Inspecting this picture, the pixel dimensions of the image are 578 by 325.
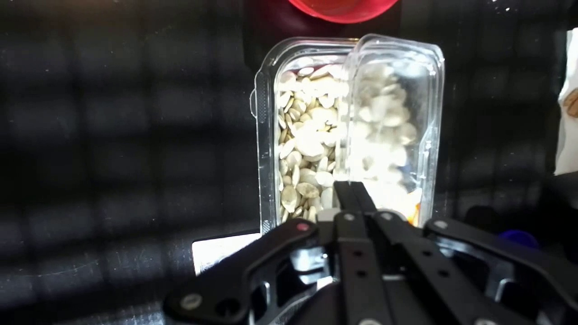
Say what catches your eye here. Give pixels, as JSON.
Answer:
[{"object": "clear lid", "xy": [393, 72]}, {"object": "clear container", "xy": [265, 153]}]

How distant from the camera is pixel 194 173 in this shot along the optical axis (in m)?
0.292

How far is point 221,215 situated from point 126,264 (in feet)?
0.306

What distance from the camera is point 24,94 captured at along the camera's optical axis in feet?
0.811

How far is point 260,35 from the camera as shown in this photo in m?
0.279

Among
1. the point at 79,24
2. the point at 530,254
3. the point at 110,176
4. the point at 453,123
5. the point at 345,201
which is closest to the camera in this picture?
the point at 530,254

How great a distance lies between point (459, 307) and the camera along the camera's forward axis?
0.074 m

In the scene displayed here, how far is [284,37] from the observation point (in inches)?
11.18

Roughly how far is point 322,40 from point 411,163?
125mm

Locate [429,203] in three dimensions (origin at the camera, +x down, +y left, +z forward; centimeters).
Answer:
(3.3, -11.7, 28.1)

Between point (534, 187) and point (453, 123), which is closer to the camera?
point (453, 123)

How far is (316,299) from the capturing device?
9.0 centimetres

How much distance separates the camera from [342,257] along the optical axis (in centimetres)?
9.6

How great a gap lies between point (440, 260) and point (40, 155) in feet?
0.958

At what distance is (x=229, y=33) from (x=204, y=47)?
0.023 m

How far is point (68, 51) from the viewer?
248mm

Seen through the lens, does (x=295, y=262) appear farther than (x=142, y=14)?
No

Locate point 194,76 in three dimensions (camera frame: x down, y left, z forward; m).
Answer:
(-0.073, 0.079, 0.274)
